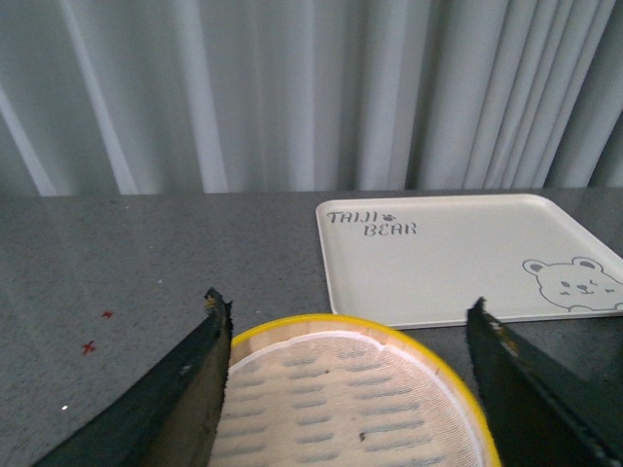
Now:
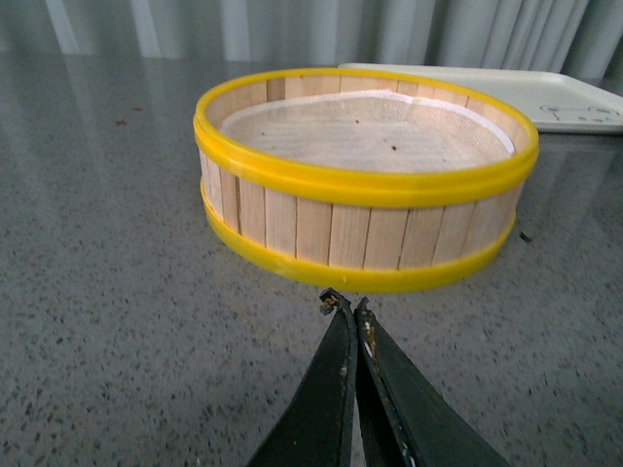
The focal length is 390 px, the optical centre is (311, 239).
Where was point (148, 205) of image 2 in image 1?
out of view
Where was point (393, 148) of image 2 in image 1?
[361, 436]
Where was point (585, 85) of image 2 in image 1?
[569, 218]
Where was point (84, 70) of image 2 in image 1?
[59, 227]
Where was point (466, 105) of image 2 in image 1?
[436, 374]
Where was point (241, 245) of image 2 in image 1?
out of view
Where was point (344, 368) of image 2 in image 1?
on the gripper
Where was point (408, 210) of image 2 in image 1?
out of view
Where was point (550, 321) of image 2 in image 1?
out of view
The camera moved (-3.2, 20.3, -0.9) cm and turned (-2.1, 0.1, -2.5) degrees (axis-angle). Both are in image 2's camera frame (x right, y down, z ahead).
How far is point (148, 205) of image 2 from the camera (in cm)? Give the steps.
Same point in image 1: out of view, so can't triangulate
Depth by eye: about 26.5 cm
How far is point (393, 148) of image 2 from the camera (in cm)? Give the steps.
Same point in image 1: (361, 436)
Lens distortion: small
Corrected for the turn = (361, 436) rotated by (2.1, -0.1, 2.5) degrees = (351, 420)
Disparity in y = 420 - 148 = 272 px
Pixels from centre = 420 - 239 = 181 px
Depth = (focal length * move down - pixels from centre * move ahead) / disparity = (390 * 20.3 - 181 * (-0.9)) / 272 = (7917 - (-162.9)) / 272 = 8079.9 / 272 = 29.7 cm
